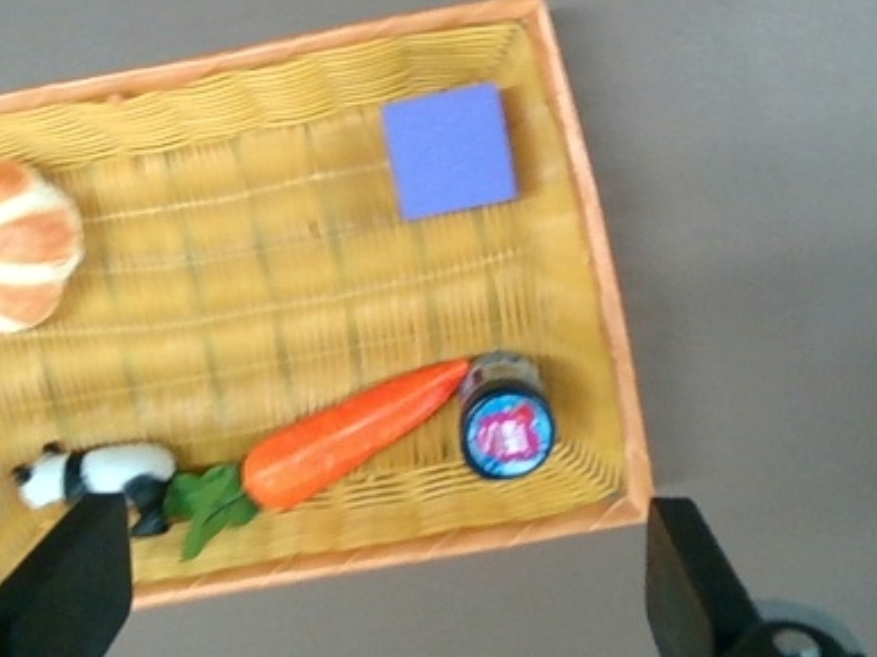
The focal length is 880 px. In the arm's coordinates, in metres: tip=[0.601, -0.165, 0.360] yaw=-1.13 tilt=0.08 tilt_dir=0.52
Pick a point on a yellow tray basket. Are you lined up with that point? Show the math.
Yellow tray basket: at (603, 278)
Spot straight below the gripper: (431, 315)
Error right in the picture ≈ 0.090 m
Error up in the picture ≈ 0.025 m
Picture right, in the arm's axes = (cos(yaw), sin(yaw)) = (cos(-1.13), sin(-1.13)) = (0.427, -0.904)
Picture up, in the arm's axes = (-sin(yaw), cos(yaw)) = (0.904, 0.427)
Move = error right × picture right + error up × picture up = 0.090 × (0.427, -0.904) + 0.025 × (0.904, 0.427) = (0.061, -0.071) m
Goal = tip + move = (0.601, -0.165) + (0.061, -0.071) = (0.662, -0.236) m
Distance to move = √(0.061² + (-0.071)²) = 0.094 m
Lined up (within 0.02 m)? 0.094 ≥ 0.02, so no
